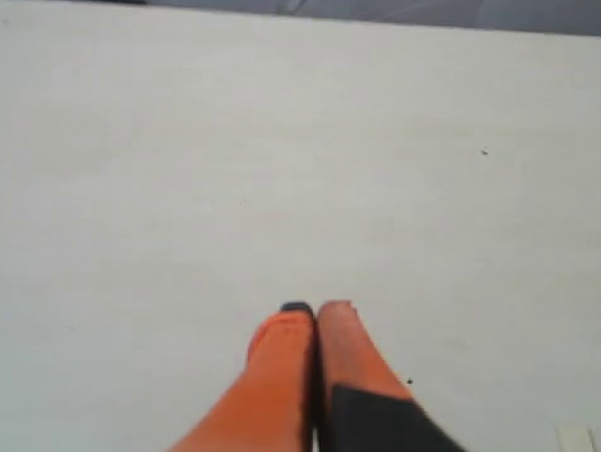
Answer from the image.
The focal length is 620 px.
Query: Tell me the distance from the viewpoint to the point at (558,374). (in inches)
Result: Roughly 16.6 inches.
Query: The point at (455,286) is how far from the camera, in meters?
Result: Looks like 0.453 meters.
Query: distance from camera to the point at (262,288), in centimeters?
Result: Depth: 43.0 centimeters.
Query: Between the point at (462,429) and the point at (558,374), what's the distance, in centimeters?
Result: About 8.4 centimeters.
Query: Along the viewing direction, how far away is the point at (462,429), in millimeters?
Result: 389 millimeters from the camera.
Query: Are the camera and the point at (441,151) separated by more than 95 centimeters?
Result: no
